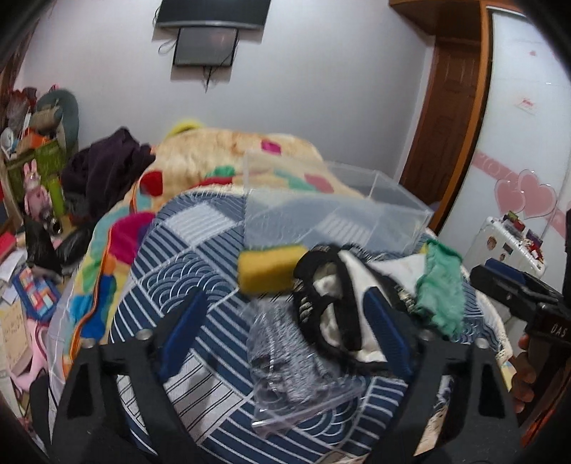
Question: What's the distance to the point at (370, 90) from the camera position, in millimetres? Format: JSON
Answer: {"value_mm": 1527}

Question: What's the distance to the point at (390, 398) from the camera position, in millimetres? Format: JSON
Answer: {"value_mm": 117}

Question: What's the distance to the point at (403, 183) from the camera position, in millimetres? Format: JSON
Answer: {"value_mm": 2103}

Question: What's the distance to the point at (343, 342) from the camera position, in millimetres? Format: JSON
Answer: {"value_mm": 140}

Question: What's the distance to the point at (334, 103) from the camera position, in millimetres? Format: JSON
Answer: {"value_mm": 1526}

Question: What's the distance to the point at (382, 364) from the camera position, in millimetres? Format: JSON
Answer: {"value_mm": 140}

